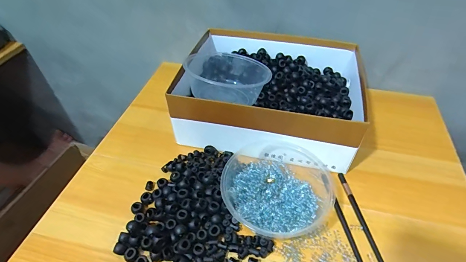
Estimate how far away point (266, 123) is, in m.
0.453
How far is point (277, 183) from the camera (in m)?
0.373
